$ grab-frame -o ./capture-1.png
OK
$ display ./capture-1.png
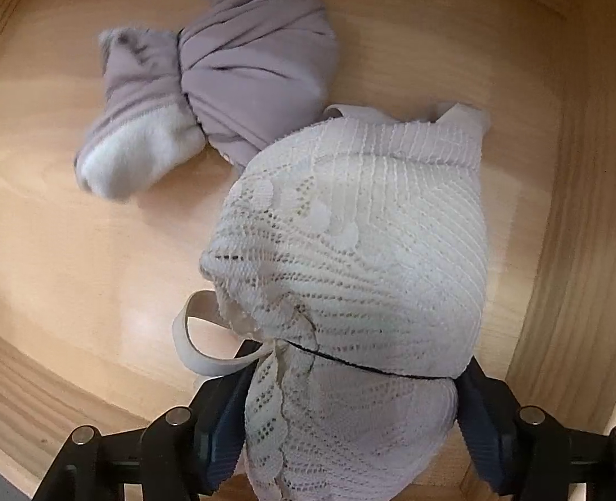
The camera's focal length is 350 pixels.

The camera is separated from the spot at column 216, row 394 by 8.7 centimeters.
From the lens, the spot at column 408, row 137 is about 8.6 centimeters away.
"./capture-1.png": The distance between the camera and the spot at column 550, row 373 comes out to 10.6 centimeters.
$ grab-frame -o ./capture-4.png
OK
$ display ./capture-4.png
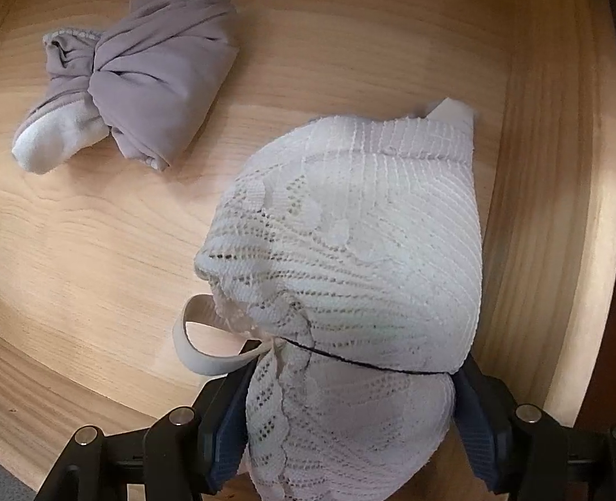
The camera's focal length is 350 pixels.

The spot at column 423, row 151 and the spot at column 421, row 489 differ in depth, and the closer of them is the spot at column 423, row 151.
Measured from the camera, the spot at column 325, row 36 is 16.0 centimeters away.
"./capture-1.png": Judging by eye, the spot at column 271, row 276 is 8.1 centimeters from the camera.
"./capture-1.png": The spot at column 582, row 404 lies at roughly 8.2 centimeters from the camera.
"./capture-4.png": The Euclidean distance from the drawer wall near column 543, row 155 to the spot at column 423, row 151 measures 6.1 centimeters.
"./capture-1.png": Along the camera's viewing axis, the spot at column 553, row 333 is 11.2 centimeters out.
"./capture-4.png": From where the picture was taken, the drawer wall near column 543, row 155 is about 10.9 centimeters away.
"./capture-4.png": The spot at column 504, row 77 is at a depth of 15.4 centimeters.
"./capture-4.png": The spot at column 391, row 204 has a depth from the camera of 8.6 centimeters.
